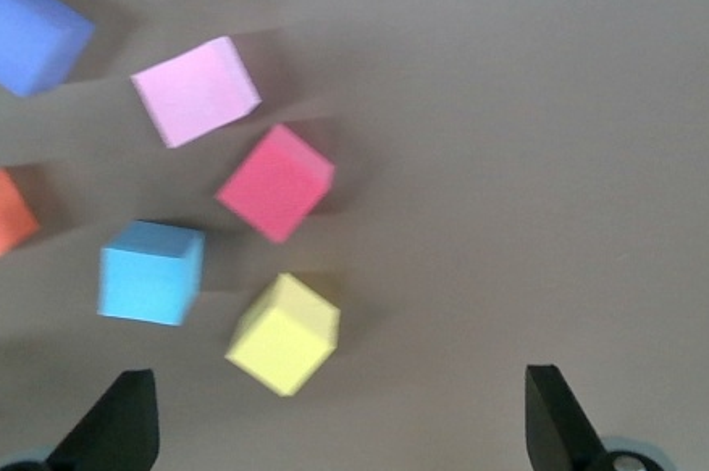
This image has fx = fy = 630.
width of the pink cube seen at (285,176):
63mm
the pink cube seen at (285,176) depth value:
469mm
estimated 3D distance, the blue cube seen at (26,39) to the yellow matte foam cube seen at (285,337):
295mm
